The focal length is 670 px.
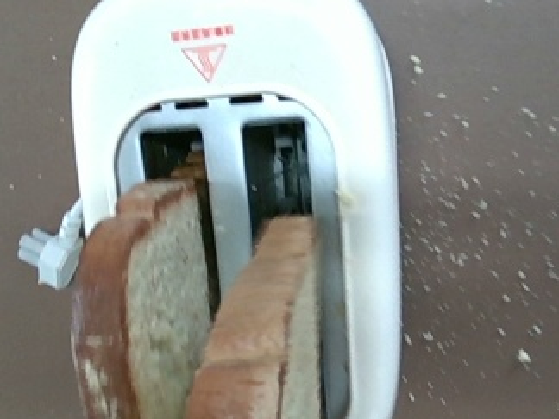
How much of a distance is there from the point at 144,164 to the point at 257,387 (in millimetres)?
158

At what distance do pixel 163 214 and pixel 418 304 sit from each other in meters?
0.24

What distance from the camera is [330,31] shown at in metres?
0.25

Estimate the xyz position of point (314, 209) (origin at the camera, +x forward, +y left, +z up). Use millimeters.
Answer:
(265, -14, 0)

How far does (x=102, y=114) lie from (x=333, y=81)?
90 mm

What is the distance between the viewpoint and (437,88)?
1.316 feet

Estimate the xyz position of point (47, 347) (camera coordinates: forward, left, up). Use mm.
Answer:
(466, 164, -98)

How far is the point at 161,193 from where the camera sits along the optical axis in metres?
0.24

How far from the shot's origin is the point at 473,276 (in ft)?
1.37

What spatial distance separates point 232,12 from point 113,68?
0.05m

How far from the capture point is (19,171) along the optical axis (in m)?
0.45

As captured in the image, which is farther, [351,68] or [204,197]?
[204,197]

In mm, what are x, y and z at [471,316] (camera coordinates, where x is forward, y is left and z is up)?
(421, -122, -68)

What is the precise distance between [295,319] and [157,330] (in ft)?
0.27

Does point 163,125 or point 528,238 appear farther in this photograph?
point 528,238

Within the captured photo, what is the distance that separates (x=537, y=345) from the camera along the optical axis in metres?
0.42

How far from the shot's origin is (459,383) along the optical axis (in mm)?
430

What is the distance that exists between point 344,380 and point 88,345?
115mm

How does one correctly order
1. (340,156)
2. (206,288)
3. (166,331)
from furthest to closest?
(206,288) > (340,156) > (166,331)

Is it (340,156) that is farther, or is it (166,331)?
(340,156)

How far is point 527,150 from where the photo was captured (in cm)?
40.0

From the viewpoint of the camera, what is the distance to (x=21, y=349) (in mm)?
469

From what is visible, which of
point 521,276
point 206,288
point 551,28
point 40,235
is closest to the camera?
point 206,288
